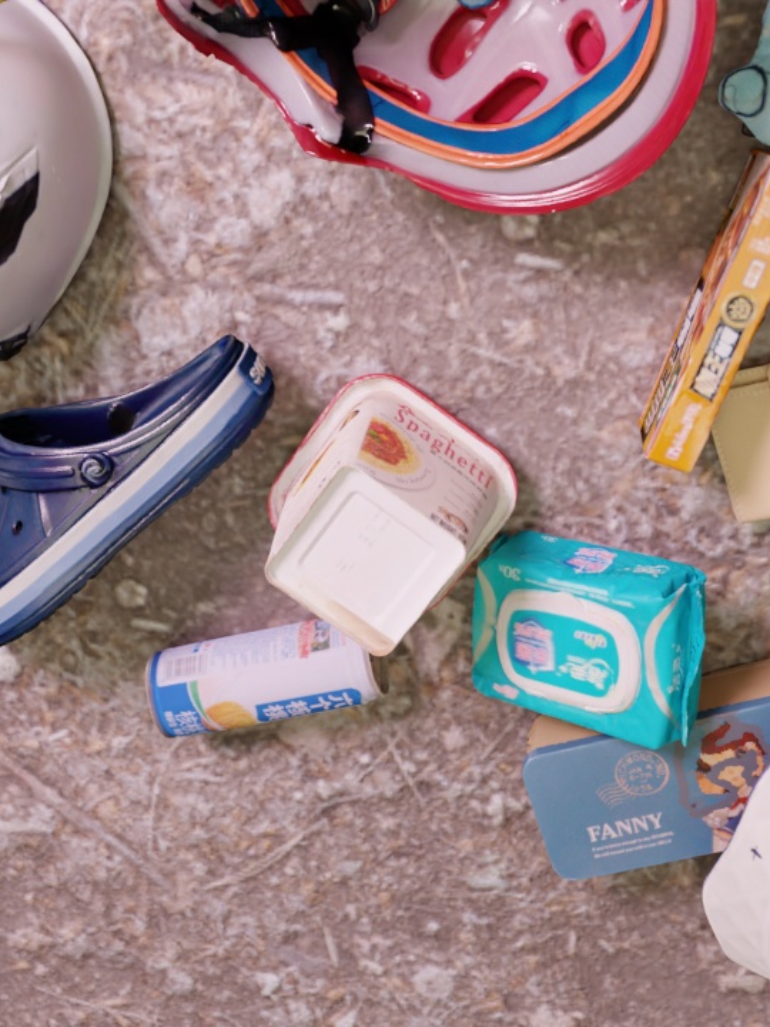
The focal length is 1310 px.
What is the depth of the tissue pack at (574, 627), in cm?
70.6
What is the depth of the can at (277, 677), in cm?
76.3
